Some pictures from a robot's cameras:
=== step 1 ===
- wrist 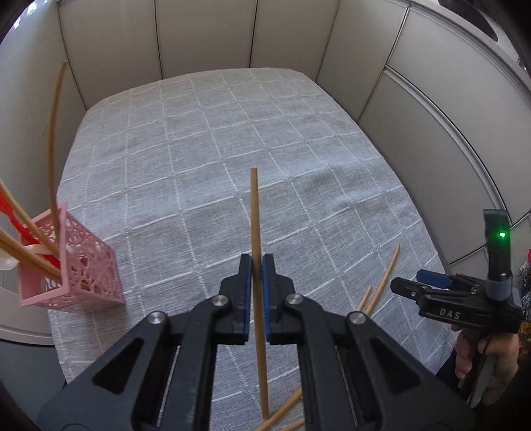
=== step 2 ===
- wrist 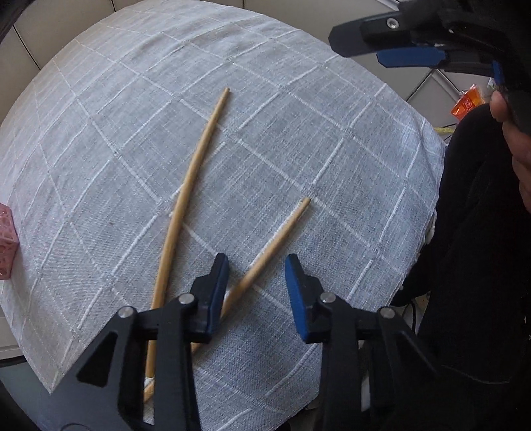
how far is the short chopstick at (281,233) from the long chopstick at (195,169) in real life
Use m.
0.069
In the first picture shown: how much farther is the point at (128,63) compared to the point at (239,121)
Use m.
0.201
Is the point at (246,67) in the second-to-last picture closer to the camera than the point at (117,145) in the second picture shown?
no
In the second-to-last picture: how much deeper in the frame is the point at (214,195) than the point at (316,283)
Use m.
0.039
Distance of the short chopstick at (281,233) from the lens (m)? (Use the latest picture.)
0.126
